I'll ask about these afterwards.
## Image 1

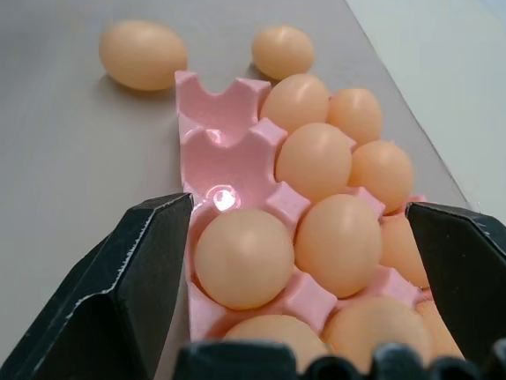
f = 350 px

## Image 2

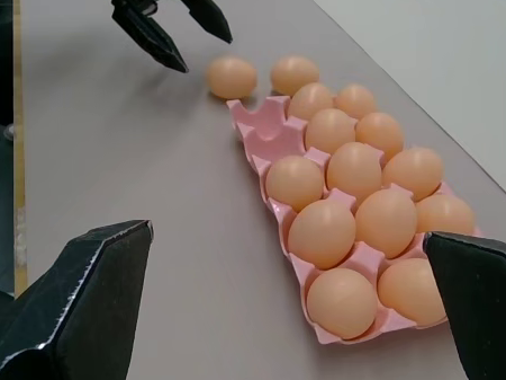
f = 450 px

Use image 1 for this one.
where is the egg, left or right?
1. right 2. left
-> 2
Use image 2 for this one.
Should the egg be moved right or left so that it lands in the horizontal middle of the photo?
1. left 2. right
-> 1
